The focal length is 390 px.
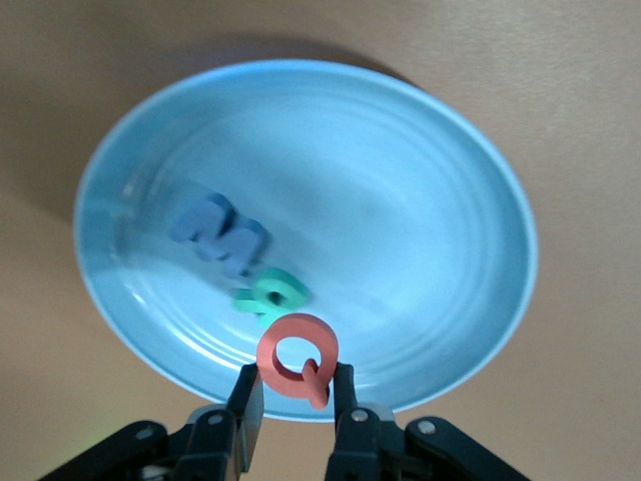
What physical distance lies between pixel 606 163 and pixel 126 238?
0.674ft

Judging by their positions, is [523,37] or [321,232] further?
[321,232]

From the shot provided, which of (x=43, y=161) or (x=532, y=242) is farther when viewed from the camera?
(x=43, y=161)

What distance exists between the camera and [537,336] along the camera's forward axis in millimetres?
210

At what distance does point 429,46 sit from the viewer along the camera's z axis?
135 millimetres

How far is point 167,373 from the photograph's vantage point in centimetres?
20.7

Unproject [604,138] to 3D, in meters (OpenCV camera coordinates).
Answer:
(0.109, -0.040, 0.149)

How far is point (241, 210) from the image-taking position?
0.172 meters

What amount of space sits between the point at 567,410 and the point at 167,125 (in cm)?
28.0

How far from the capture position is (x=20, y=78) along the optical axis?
0.493 feet

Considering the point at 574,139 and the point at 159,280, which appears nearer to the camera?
the point at 574,139

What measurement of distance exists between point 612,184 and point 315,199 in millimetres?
124

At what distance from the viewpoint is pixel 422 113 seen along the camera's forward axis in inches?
5.28

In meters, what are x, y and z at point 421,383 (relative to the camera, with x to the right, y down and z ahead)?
(0.054, 0.077, 0.211)

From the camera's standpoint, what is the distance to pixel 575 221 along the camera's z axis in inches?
6.69

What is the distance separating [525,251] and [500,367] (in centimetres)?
10.4

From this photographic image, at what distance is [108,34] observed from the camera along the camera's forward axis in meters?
0.139
